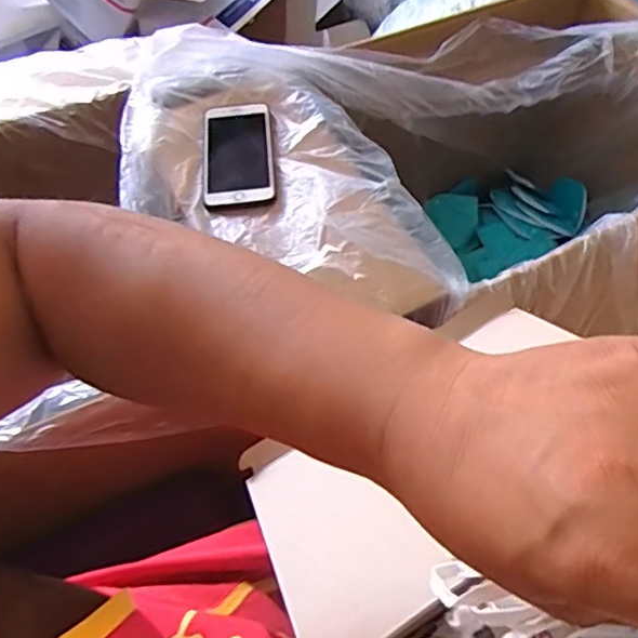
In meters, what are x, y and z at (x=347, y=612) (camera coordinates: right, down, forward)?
(0.016, 0.156, 0.356)

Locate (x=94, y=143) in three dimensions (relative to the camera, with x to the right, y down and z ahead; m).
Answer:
(-0.290, -0.228, 0.798)

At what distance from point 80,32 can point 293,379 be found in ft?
4.203

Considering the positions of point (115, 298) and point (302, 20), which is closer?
point (115, 298)

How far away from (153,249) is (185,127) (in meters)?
0.514

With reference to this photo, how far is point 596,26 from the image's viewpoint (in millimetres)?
877

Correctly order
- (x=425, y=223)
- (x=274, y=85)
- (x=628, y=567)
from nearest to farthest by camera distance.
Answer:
1. (x=628, y=567)
2. (x=425, y=223)
3. (x=274, y=85)

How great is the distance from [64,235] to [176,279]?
0.063 meters

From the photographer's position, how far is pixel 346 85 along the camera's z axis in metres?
0.826

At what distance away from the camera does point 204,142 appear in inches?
29.00

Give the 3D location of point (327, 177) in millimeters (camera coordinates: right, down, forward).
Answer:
(9, -155, 673)

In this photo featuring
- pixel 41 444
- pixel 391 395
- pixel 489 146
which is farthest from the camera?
pixel 489 146

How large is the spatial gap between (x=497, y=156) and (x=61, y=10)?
3.053 feet

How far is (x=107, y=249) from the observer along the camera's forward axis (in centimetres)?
27.4

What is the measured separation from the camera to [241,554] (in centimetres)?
49.5

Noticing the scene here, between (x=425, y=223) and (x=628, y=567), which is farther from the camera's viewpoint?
(x=425, y=223)

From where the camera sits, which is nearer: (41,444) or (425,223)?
(41,444)

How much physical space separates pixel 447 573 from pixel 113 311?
0.212 meters

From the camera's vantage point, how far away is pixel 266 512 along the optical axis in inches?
18.43

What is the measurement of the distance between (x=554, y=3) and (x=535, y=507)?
99.8cm

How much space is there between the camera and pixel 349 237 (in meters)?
0.605

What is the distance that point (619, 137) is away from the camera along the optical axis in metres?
1.008

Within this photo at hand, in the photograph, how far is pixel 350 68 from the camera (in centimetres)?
81.3
